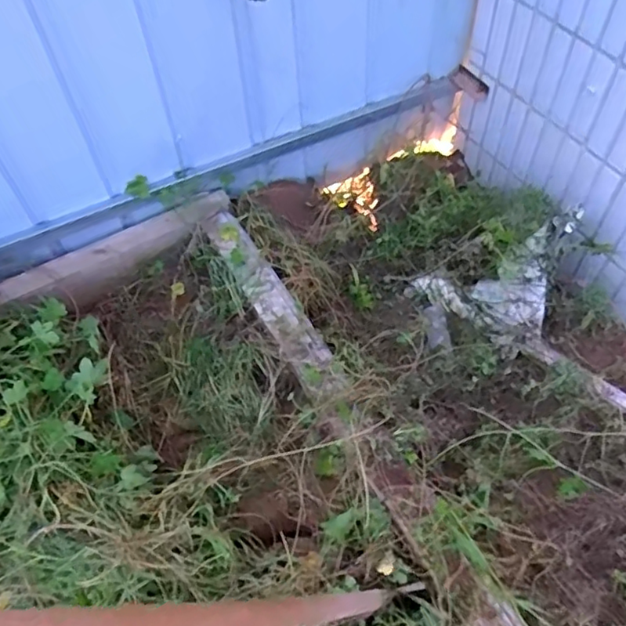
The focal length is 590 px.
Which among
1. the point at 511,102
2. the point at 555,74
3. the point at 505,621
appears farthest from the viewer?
the point at 511,102

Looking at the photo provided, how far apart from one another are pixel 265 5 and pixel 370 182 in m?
0.67

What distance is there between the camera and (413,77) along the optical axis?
69.32 inches

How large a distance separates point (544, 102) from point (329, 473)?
43.92 inches

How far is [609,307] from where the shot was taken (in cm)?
160.9

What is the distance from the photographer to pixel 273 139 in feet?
5.62

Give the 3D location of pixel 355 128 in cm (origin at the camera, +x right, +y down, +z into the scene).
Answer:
(12.5, -54.5, 175.4)

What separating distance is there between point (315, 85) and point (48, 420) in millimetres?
1121

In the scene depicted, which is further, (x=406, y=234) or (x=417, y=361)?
(x=406, y=234)

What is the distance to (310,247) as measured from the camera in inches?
65.89

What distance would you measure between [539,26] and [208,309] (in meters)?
1.11

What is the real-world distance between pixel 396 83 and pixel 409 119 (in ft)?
0.37

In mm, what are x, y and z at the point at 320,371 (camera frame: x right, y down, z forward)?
(17, 141, 1400)

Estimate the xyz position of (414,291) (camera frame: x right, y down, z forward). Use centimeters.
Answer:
(29.4, -6.1, 172.0)

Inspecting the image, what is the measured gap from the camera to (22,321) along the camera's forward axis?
1.44 m

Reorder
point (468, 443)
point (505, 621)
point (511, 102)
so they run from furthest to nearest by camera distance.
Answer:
point (511, 102), point (468, 443), point (505, 621)

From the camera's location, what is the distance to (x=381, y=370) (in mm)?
1369

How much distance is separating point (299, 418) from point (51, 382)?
56.8cm

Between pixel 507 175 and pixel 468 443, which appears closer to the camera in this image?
pixel 468 443

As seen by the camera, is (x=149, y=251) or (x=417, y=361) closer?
(x=417, y=361)

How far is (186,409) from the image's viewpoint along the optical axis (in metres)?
1.49

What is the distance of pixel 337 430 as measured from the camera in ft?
4.18

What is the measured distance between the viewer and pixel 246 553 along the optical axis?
125.0 cm
